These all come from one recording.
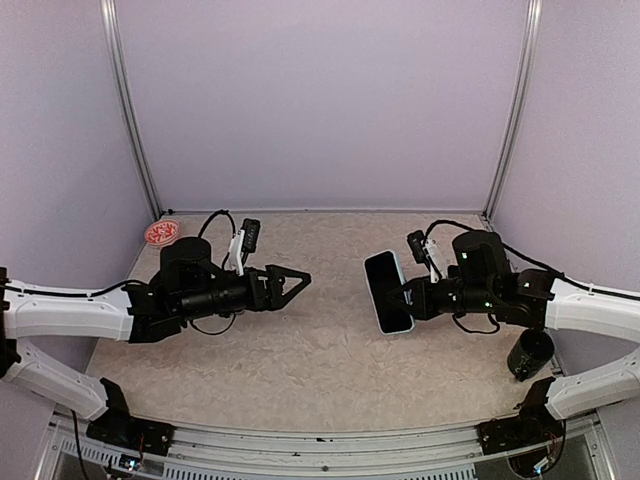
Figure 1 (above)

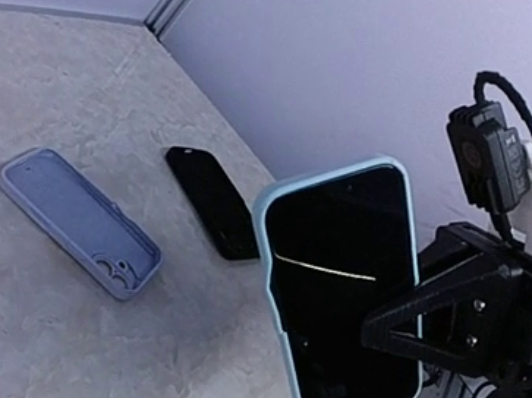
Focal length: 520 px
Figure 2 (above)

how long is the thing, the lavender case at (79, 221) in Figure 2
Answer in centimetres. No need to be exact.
Roughly 15 cm at its longest.
